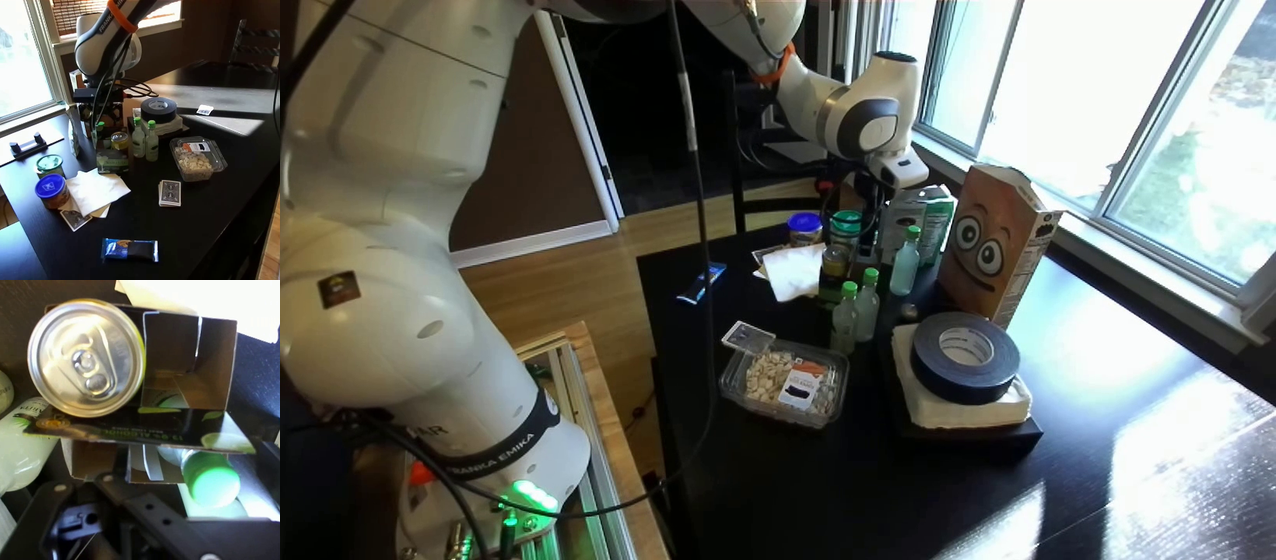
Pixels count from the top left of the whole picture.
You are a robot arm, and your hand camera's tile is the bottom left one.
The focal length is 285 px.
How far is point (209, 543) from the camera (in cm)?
7.5
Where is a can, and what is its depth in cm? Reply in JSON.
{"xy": [87, 358], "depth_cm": 13.9}
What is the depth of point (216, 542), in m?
0.080
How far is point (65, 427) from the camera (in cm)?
14.4
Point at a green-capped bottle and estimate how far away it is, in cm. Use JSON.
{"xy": [211, 480], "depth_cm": 13.9}
